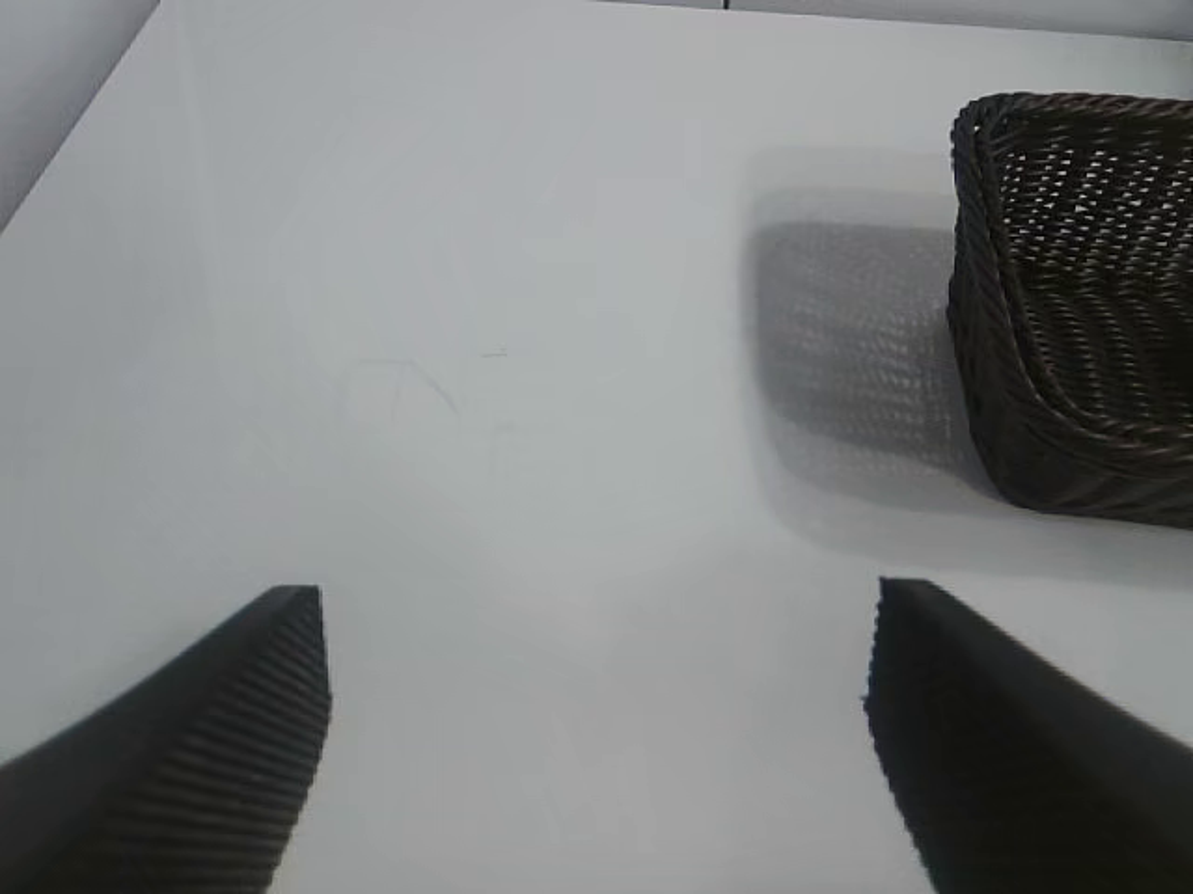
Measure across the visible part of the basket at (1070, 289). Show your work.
Real size ≈ 18.7 cm
Opposite edges: (1070, 95), (1070, 513)
Size in pixels = 513 − 95 = 418 px
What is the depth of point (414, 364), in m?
0.453
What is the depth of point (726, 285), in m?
0.497
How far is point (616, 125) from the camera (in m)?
0.573
